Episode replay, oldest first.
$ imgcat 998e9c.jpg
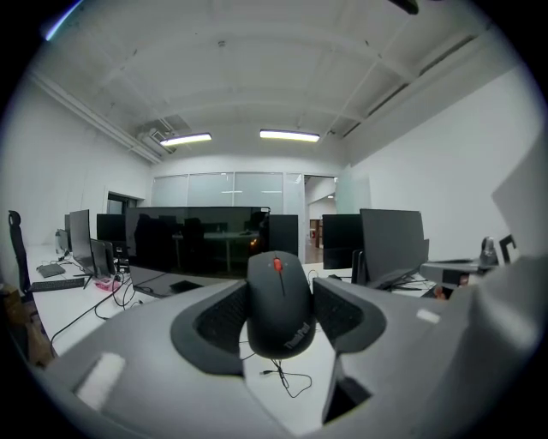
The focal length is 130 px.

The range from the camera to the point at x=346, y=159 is 302 centimeters.
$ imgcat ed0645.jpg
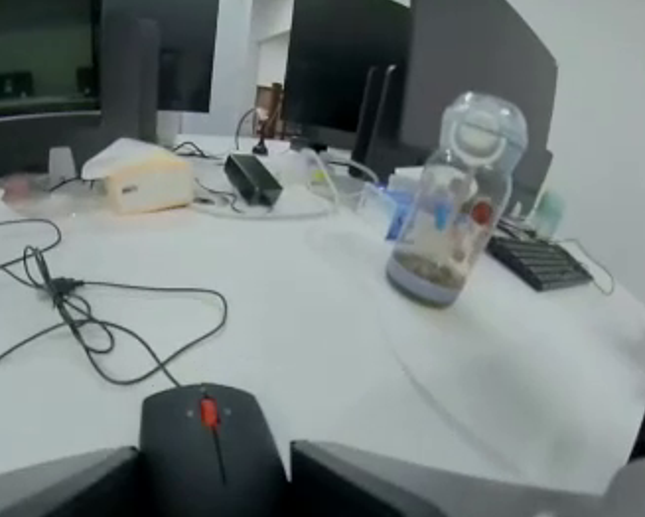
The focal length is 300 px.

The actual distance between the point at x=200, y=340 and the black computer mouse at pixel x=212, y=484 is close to 10 centimeters.
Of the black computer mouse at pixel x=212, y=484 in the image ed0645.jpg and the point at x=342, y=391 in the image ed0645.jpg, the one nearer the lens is the black computer mouse at pixel x=212, y=484 in the image ed0645.jpg.
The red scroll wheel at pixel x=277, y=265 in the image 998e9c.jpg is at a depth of 9 centimeters.
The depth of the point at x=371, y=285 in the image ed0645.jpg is 29 centimeters.
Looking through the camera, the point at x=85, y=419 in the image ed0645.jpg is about 9 centimeters away.
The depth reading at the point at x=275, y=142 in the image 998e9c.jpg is 285 centimeters.
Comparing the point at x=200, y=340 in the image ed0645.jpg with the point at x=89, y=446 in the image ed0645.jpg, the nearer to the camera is the point at x=89, y=446 in the image ed0645.jpg.
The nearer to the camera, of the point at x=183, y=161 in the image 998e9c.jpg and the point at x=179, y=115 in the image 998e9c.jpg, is the point at x=179, y=115 in the image 998e9c.jpg.
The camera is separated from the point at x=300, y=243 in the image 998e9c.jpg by 289 centimeters.
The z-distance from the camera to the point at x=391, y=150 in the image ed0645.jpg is 61 centimeters.
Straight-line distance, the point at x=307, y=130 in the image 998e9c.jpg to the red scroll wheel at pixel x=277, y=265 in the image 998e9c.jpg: 363 centimeters.
